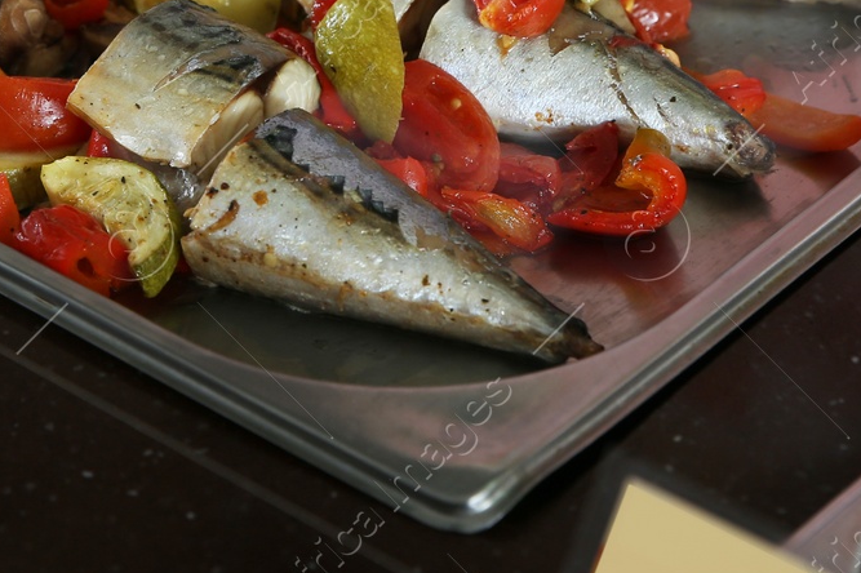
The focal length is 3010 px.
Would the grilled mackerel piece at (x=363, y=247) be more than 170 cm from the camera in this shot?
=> No.
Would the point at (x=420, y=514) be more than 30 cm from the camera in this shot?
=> Yes.
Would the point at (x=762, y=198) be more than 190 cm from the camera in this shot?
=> No.
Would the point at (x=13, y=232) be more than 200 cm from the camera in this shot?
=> No.
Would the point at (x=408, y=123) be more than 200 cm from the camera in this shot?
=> No.
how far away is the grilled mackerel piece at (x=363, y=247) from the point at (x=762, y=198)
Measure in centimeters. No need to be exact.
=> 14 cm.
